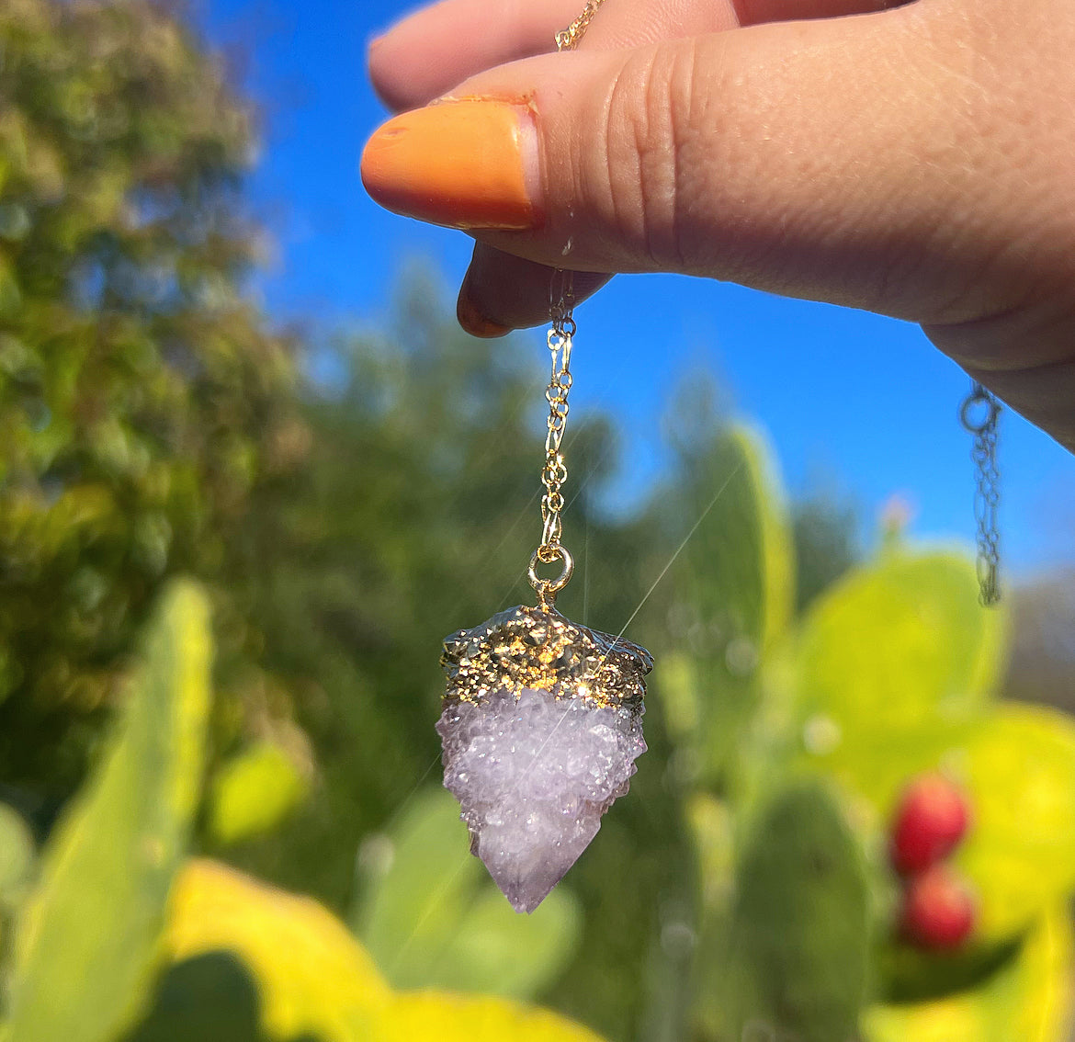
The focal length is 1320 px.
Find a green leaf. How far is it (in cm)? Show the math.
Location: (734, 584)
Opposite edges: (718, 771), (744, 426)
Size in pixels = √((744 - 718)² + (771 - 426)²) = 346 px
True size ≈ 20.8 cm
Distance from the camera = focal length · true size / size in pixels = 1320 · 20.8 / 346 = 79.4 cm
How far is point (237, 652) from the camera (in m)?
1.065
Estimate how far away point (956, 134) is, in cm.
38.2
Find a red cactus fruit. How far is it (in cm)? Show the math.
Location: (928, 824)
Opposite edges: (903, 875), (947, 778)
Size in pixels = √((947 - 903)² + (875 - 778)²) = 107 px
True size ≈ 6.3 cm
Distance from the camera = focal length · true size / size in pixels = 1320 · 6.3 / 107 = 77.7 cm
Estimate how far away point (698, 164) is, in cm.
39.6
